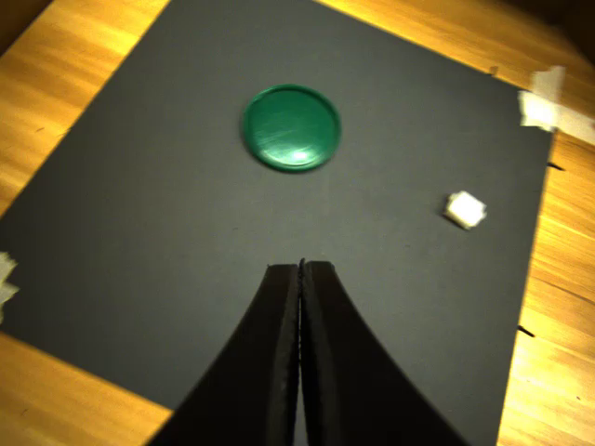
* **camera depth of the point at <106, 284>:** 12.9 in
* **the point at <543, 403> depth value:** 13.5 in
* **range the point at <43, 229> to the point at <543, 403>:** 12.4 in
